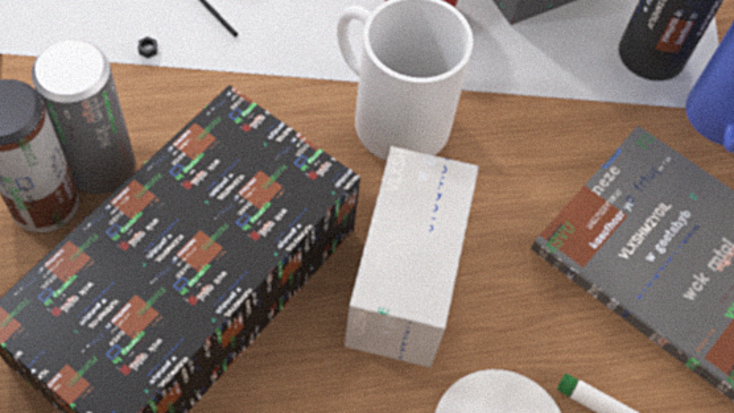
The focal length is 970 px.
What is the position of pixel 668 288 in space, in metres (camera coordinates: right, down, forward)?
(0.227, 0.062, 0.740)

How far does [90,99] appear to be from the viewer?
654mm

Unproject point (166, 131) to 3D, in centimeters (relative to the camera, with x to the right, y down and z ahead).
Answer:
(-16.5, -6.2, 79.5)

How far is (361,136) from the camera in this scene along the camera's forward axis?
797mm

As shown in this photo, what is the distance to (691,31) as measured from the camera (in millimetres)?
794

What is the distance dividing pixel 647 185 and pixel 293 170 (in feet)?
0.95

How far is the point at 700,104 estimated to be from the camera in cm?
81.3

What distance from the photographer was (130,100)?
0.81m

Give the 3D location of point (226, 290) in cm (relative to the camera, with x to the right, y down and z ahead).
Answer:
(-9.3, 5.6, 64.0)

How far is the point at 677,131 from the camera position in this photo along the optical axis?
32.63 inches

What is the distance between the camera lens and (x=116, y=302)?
630mm

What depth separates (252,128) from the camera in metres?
0.70

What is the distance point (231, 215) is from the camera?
667 mm
